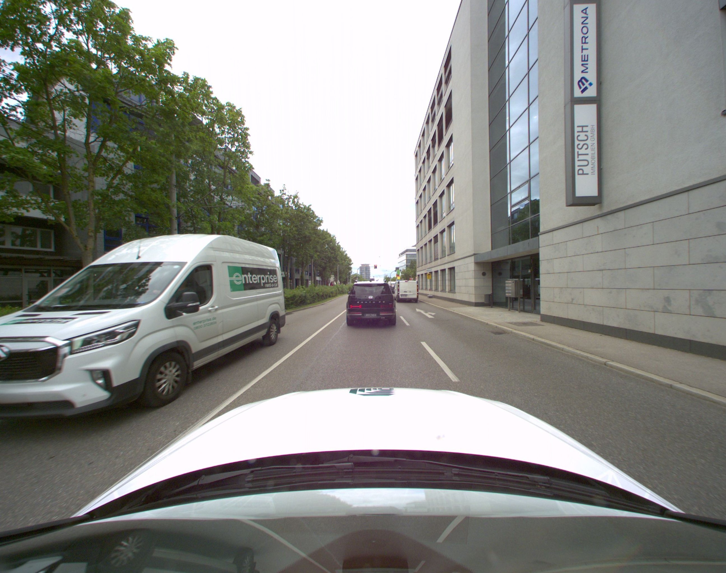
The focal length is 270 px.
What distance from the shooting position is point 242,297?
5874 mm

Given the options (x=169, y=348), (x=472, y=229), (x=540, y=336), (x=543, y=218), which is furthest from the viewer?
(x=472, y=229)

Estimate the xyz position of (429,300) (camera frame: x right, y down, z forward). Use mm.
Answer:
(5442, 1411, 24078)

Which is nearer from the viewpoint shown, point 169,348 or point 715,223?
point 169,348

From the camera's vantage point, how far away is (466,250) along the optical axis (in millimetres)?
18508

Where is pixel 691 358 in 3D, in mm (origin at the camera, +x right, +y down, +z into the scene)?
(6043, 1353, 5076)

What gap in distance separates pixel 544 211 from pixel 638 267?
13.9 ft

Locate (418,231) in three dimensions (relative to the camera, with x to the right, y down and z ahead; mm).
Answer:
(7243, -7657, 39451)

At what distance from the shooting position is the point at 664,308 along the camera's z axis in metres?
5.91

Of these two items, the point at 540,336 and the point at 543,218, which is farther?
the point at 543,218

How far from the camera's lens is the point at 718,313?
4.98 m

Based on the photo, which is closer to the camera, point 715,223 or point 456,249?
point 715,223

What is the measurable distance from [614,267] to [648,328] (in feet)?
5.49

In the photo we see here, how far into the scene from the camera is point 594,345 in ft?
20.5

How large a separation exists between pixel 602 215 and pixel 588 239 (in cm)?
73

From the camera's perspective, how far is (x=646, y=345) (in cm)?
615

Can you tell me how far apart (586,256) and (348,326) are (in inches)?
312

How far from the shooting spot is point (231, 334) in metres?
5.36

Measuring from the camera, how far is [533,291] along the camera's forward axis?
1273cm

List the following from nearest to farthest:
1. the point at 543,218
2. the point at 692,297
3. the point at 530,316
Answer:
the point at 692,297
the point at 543,218
the point at 530,316

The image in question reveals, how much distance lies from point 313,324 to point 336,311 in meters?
5.81

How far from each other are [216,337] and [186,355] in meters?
0.80

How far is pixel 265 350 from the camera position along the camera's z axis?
6700mm
